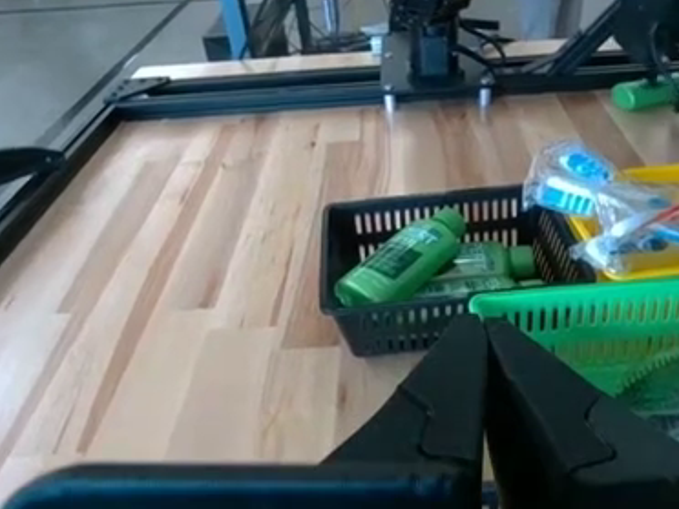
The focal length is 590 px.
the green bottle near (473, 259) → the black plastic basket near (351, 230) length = 3.5 inches.
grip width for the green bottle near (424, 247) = 1.3 inches.
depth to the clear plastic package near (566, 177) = 14.6 inches.
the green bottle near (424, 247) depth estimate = 14.5 inches.
